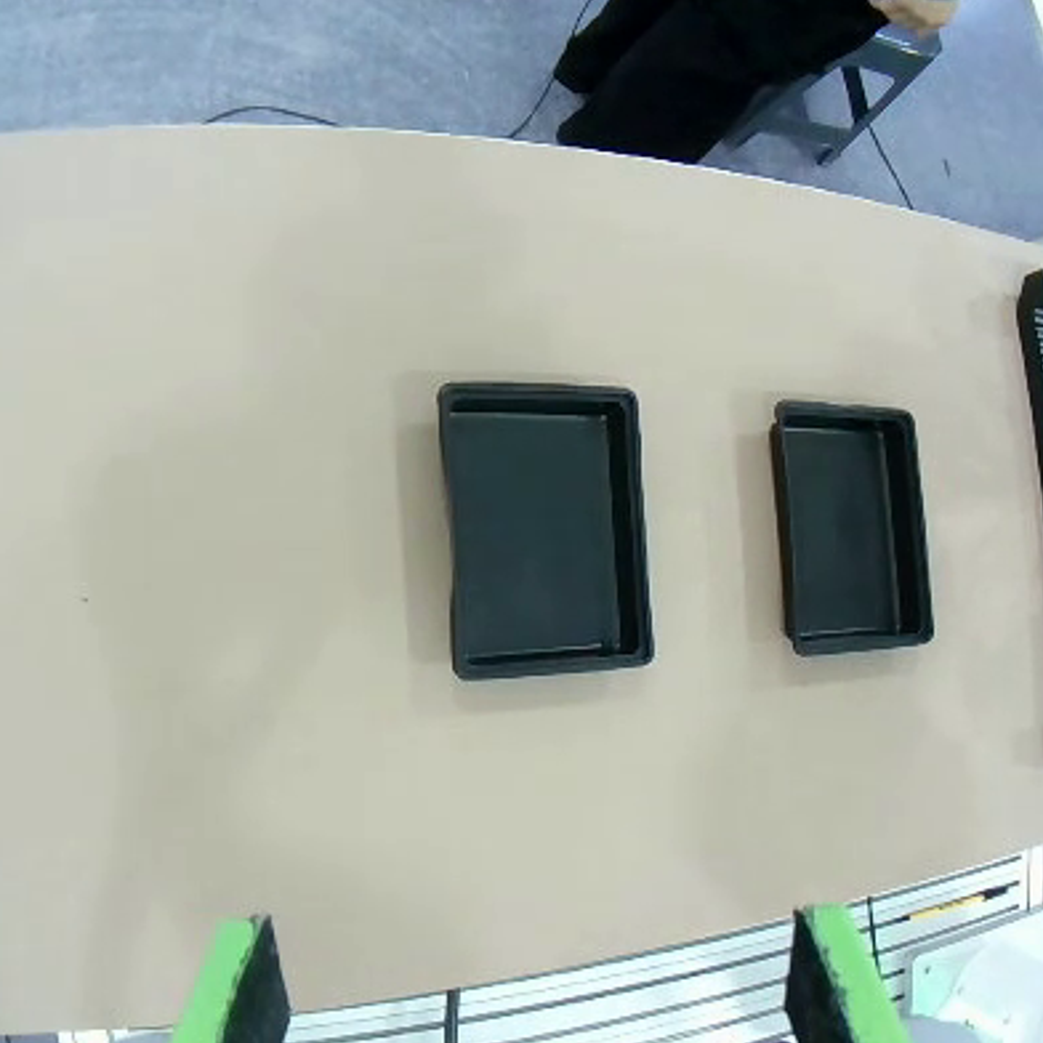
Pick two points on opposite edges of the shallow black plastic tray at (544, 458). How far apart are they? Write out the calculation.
Physical span ≈ 18.8 cm
Edges: (537, 387), (553, 671)
Span in the image = sqrt((553 - 537)^2 + (671 - 387)^2) = 284 px
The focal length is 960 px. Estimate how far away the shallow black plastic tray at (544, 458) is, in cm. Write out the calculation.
Depth = focal length * physical span / span in the image = 960 * 18.8 / 284 = 63.5 cm
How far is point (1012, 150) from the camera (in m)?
2.097
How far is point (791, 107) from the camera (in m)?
1.778
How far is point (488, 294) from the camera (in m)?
0.634
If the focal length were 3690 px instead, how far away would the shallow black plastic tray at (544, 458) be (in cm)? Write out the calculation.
Depth = focal length * physical span / span in the image = 3690 * 18.8 / 284 = 244.3 cm
